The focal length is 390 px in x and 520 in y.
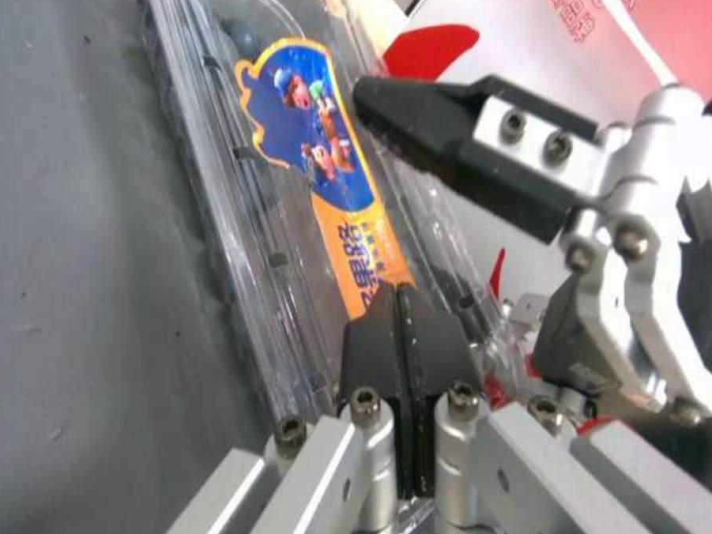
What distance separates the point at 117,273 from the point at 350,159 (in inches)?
3.44

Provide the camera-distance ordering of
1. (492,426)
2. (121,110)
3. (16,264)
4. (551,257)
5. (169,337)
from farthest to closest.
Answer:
(551,257)
(121,110)
(169,337)
(16,264)
(492,426)

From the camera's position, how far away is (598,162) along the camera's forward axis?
0.076m

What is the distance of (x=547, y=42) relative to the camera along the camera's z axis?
0.766ft

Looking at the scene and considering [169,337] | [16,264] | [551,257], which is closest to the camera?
[16,264]

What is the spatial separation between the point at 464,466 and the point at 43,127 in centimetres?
14.8

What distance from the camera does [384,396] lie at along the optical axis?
9.0 centimetres

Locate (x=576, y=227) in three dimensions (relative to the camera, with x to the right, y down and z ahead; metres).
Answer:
(0.044, -0.006, 0.076)

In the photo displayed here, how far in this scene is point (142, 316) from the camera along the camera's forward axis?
0.404ft

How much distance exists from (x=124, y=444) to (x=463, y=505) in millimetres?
90

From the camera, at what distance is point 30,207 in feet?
0.372

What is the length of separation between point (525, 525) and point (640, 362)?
4.5cm

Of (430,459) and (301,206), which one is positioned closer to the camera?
(430,459)

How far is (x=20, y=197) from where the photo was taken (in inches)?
4.43

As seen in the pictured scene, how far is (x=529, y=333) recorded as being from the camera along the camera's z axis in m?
0.179

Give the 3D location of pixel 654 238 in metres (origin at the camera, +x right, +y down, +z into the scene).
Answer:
(0.054, -0.004, 0.067)

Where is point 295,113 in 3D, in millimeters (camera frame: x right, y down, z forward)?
(-23, -44, 149)

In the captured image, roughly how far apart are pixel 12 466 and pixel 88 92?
0.331 feet

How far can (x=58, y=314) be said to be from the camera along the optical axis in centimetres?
10.7

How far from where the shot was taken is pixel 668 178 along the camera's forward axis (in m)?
0.068

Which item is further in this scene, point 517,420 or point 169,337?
point 169,337

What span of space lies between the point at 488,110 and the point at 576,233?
0.088ft
